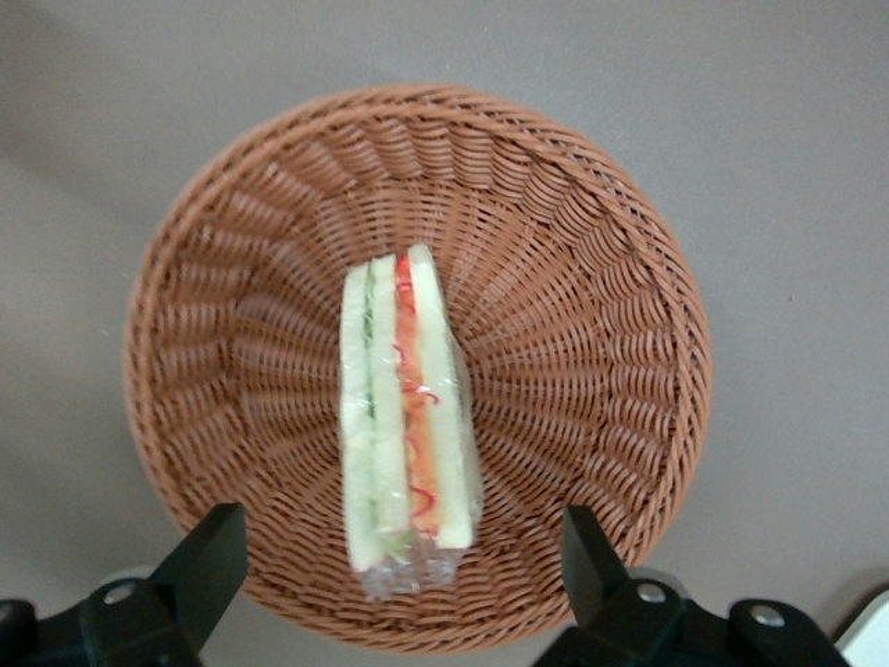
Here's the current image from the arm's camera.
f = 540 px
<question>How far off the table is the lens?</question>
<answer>The camera is at 31.1 centimetres.</answer>
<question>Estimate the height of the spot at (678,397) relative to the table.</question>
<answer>It's 5.4 centimetres up.</answer>
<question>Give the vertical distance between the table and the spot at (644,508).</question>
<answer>It's 5.8 centimetres up.</answer>
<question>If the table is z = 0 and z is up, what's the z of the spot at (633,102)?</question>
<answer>Its height is 0.0 centimetres.</answer>
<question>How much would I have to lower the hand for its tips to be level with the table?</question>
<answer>The tips are 16.1 centimetres up.</answer>
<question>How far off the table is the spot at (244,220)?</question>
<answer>It's 3.5 centimetres up.</answer>
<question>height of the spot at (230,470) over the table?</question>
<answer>Its height is 2.7 centimetres.</answer>
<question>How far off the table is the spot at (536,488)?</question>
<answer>It's 1.7 centimetres up.</answer>
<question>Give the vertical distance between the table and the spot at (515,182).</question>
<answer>Its height is 2.8 centimetres.</answer>
